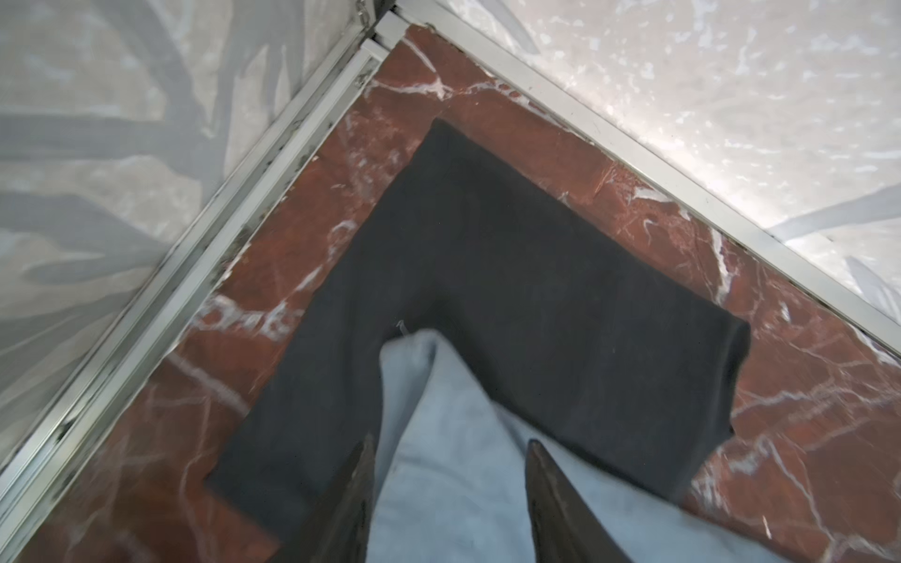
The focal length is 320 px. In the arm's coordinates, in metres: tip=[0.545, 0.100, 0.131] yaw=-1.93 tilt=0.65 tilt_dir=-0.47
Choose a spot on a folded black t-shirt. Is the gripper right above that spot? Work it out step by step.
Folded black t-shirt: pixel (512, 292)
Going straight down, the gripper lands at: (432, 406)
Offset right in the picture ≈ 0.049 m
Offset up in the picture ≈ 0.061 m
Picture right, in the arm's axes = (cos(yaw), sin(yaw)) = (cos(-1.93), sin(-1.93)) = (-0.352, -0.936)
Picture up, in the arm's axes = (-sin(yaw), cos(yaw)) = (0.936, -0.352)
Move = offset right × picture right + offset up × picture up = 0.049 × (-0.352, -0.936) + 0.061 × (0.936, -0.352) = (0.040, -0.067) m
Goal = tip + move = (0.545, 0.100) + (0.040, -0.067) = (0.585, 0.033) m
Distance to move = √(0.040² + (-0.067)²) = 0.078 m
Lined up (within 0.02 m)? 0.078 ≥ 0.02, so no
